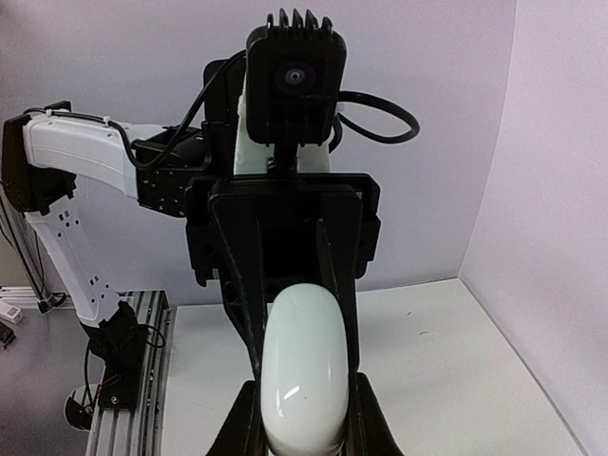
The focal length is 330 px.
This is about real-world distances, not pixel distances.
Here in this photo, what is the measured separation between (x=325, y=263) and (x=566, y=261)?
0.59m

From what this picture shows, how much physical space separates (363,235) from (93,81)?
53.0 cm

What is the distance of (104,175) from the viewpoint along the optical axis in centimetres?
26.1

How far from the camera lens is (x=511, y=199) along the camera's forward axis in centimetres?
60.1

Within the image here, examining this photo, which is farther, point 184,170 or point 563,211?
point 563,211

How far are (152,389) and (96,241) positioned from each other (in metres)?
0.32

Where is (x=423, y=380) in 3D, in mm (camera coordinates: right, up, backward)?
(232, -280, -528)

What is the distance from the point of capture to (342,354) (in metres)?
0.07

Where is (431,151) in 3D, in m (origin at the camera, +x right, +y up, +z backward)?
(0.273, 0.157, -0.615)

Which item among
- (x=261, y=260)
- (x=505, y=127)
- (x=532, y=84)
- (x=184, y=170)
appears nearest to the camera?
(x=261, y=260)

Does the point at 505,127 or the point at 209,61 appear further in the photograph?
the point at 505,127

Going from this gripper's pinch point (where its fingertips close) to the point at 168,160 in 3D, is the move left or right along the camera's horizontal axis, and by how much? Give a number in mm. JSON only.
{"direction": "left", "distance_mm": 98}

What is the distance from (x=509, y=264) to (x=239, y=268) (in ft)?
2.29

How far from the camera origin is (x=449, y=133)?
600 mm

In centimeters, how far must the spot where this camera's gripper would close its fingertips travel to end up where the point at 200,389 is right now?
49.8

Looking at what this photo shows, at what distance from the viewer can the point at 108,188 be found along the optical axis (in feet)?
1.79

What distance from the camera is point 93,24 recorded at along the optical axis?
391 mm

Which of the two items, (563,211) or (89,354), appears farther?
(89,354)

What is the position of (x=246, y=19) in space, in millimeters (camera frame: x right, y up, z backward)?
(-81, 333, -444)

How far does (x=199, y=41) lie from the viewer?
44.8 centimetres

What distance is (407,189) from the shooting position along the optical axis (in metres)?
0.65

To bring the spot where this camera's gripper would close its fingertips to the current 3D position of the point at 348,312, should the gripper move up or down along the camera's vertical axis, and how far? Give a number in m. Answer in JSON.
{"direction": "up", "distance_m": 0.023}

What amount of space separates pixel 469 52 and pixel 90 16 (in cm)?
69.2

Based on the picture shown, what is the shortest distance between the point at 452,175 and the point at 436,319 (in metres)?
0.32

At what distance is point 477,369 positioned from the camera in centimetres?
53.7

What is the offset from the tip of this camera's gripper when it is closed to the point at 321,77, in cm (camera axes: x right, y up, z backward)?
(0.9, 10.7, -1.7)

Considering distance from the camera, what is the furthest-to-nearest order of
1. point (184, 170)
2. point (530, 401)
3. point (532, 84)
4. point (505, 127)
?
point (505, 127), point (532, 84), point (530, 401), point (184, 170)
